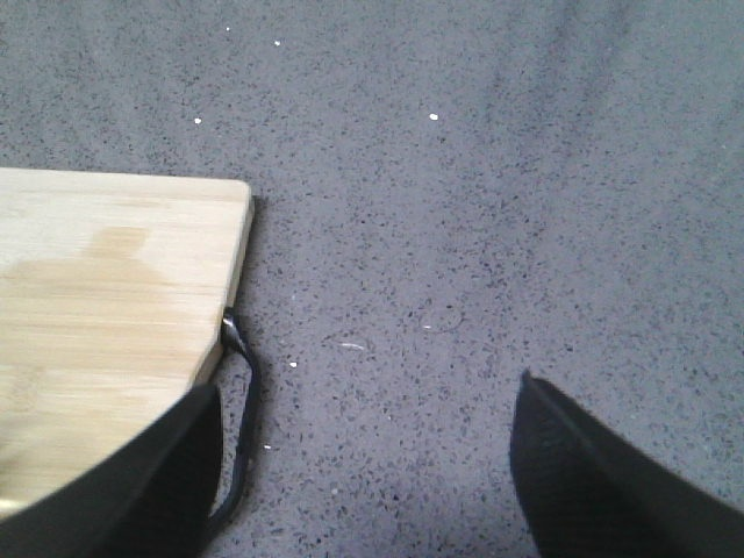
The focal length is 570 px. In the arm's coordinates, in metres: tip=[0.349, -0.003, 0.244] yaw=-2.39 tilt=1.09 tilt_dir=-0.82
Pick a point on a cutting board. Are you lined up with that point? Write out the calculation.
Cutting board: pixel (120, 264)
Where the gripper would land if it went straight down: below the picture
Offset right in the picture ≈ -0.120 m
Offset up in the picture ≈ 0.130 m
Picture right, in the arm's axes = (cos(yaw), sin(yaw)) = (cos(-2.39), sin(-2.39)) = (-0.731, -0.683)
Picture up, in the arm's axes = (-sin(yaw), cos(yaw)) = (0.683, -0.731)
Move = offset right × picture right + offset up × picture up = -0.120 × (-0.731, -0.683) + 0.130 × (0.683, -0.731) = (0.177, -0.013) m
Goal = tip + move = (0.349, -0.003) + (0.177, -0.013) = (0.526, -0.016) m
Distance to move = √(0.177² + (-0.013)²) = 0.177 m
Lined up (within 0.02 m)? 0.177 ≥ 0.02, so no
